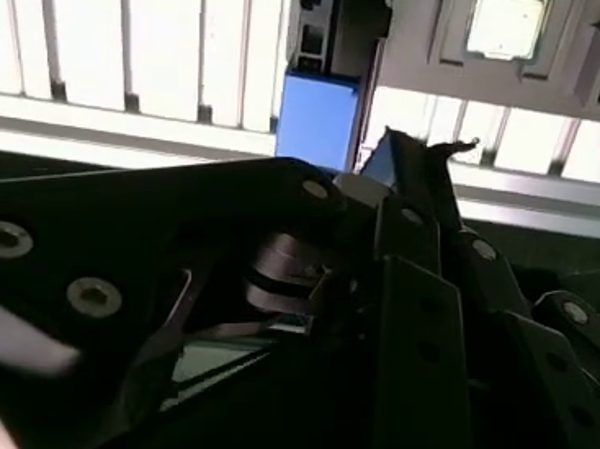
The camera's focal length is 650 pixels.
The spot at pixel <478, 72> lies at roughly 32 centimetres from the camera.
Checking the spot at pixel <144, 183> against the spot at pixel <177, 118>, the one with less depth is the spot at pixel <144, 183>.
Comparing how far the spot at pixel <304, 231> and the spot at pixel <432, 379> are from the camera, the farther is the spot at pixel <304, 231>.
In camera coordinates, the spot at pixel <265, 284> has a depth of 11 centimetres.
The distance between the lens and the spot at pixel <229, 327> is 11 centimetres.
